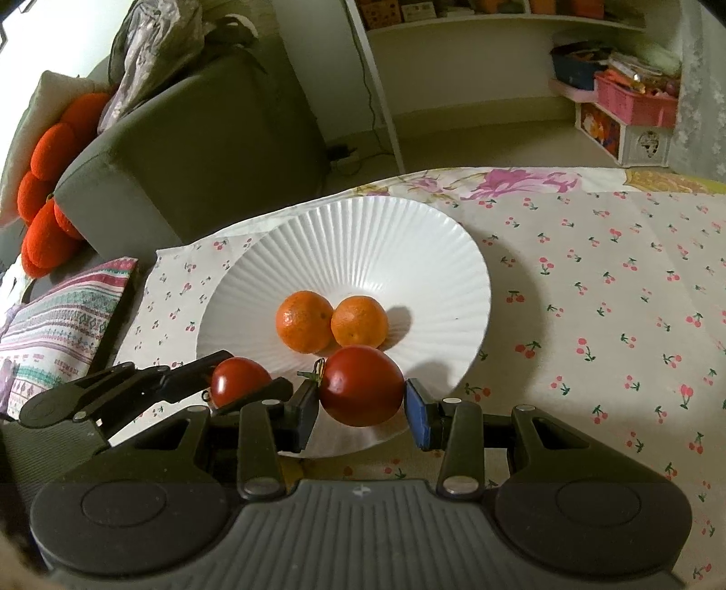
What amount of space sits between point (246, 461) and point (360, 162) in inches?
45.55

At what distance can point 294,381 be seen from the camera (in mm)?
226

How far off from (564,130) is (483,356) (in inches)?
46.62

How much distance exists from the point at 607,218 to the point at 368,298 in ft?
0.800

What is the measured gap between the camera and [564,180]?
29.0 centimetres

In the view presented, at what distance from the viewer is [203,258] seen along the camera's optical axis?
0.371 metres

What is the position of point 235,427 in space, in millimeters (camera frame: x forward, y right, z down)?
(85, -35, 33)

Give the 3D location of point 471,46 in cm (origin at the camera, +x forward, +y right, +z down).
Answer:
(82.8, 36.9, -87.4)

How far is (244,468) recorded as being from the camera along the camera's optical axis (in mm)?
62

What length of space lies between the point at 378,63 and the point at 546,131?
0.635 meters

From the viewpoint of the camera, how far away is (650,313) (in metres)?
0.185

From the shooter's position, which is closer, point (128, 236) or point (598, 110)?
point (128, 236)

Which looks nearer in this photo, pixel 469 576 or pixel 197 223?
pixel 469 576

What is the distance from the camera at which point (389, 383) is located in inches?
5.26

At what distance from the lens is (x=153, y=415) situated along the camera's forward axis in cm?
26.3

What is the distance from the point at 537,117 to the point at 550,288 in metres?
1.167

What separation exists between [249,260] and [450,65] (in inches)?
42.20

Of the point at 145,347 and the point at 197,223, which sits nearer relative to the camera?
the point at 145,347

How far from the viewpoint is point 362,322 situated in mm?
210

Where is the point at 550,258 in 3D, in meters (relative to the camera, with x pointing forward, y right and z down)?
(0.245, 0.156, -0.042)

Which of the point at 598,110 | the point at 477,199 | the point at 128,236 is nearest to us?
the point at 477,199

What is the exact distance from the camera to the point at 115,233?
1.248ft

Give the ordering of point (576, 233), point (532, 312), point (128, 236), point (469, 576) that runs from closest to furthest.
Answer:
point (469, 576)
point (532, 312)
point (576, 233)
point (128, 236)
